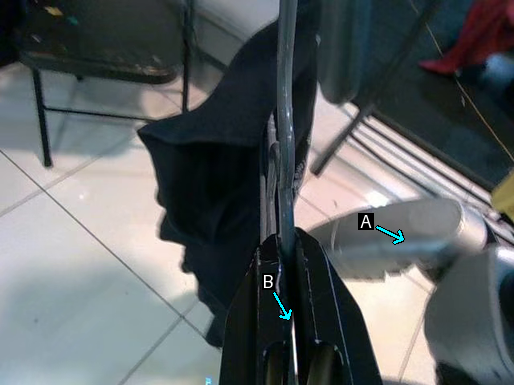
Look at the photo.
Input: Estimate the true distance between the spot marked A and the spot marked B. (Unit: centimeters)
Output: 32.6
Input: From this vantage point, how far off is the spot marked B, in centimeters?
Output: 7.3
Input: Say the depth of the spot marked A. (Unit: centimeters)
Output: 35.9
